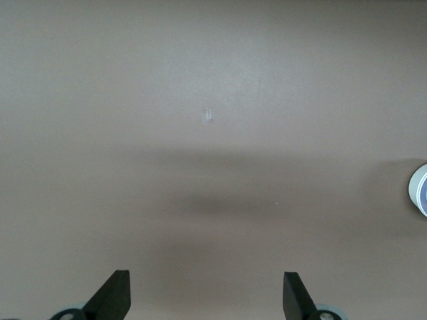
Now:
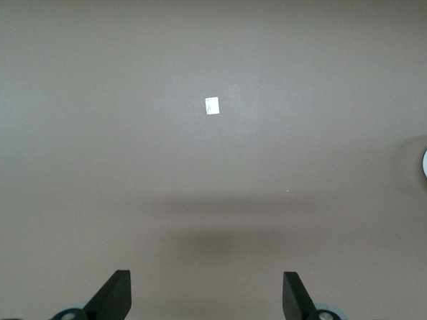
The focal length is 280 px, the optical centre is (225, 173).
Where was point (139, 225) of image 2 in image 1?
[131, 227]
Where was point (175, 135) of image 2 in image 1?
[169, 143]
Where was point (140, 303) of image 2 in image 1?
[131, 298]
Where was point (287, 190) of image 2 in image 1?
[276, 202]
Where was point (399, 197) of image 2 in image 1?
[382, 215]
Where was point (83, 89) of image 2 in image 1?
[75, 91]
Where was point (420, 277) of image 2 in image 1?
[393, 288]
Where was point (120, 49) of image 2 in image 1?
[114, 52]
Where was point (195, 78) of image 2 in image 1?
[191, 87]
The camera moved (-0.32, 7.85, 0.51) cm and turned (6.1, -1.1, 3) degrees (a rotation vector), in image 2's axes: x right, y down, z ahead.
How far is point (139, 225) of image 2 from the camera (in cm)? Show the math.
Same point in image 1: (131, 227)
Lens distortion: small
Without the rotation = (131, 227) rotated by (-6.1, 1.1, -3) degrees = (138, 263)
Disparity in y = 263 - 225 = 38 px
Pixels from centre = 263 - 173 = 90 px
Depth = (focal length * move down - pixels from centre * move ahead) / disparity = (280 * 7.85 - 90 * 0.51) / 38 = (2198 - 45.9) / 38 = 2152.1 / 38 = 56.6 cm
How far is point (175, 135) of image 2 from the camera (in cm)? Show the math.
Same point in image 1: (169, 143)
Lens distortion: small
Without the rotation = (169, 143) rotated by (-6.1, 1.1, -3) degrees = (174, 176)
Disparity in y = 176 - 135 = 41 px
Pixels from centre = 176 - 173 = 3 px
Depth = (focal length * move down - pixels from centre * move ahead) / disparity = (280 * 7.85 - 3 * 0.51) / 41 = (2198 - 1.53) / 41 = 2196.47 / 41 = 53.6 cm
